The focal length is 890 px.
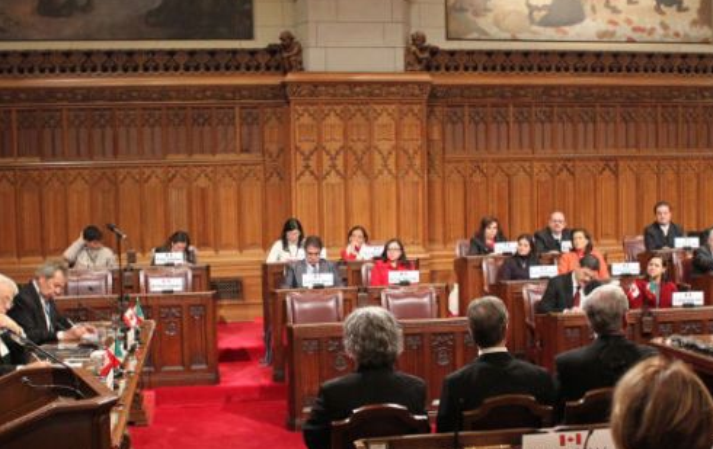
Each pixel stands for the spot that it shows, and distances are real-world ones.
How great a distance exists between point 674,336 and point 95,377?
430cm

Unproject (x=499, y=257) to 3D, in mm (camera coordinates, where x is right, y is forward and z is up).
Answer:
(1487, 9479, -354)

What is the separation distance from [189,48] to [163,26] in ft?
1.43

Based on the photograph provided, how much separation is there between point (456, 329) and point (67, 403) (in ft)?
13.7

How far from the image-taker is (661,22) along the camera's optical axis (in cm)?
1307

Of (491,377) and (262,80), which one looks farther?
(262,80)

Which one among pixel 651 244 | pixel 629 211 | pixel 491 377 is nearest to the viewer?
pixel 491 377

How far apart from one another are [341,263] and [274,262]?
71 centimetres

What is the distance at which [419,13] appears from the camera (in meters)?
12.1

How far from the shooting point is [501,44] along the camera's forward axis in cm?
1248

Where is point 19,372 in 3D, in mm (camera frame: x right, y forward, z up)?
(-1546, 3967, -680)

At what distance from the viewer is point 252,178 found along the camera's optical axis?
38.1ft

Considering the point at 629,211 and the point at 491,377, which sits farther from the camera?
the point at 629,211

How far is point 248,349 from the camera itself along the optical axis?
914 centimetres

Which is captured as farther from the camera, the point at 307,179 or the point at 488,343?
the point at 307,179

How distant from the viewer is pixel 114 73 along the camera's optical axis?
36.4ft

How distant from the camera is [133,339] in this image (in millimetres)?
6180

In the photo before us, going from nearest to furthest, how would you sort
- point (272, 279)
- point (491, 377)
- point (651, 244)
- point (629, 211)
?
point (491, 377), point (272, 279), point (651, 244), point (629, 211)

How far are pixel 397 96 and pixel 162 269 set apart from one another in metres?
4.17

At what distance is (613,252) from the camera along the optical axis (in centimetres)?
1269

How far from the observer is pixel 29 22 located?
11.2 metres

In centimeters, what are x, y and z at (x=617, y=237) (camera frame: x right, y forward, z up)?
(360, 1274, -19)

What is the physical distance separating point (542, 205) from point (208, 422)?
6.91 m
